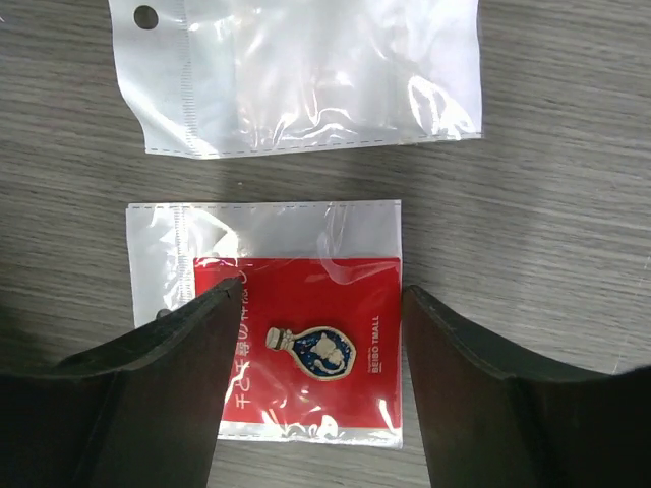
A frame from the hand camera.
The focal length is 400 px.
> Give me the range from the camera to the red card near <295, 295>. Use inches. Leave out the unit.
5.8
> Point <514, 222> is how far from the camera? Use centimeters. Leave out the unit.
14.3
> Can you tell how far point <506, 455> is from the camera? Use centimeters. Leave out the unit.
6.7
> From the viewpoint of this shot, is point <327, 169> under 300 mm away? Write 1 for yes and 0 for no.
1
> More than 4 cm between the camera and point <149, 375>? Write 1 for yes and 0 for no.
1
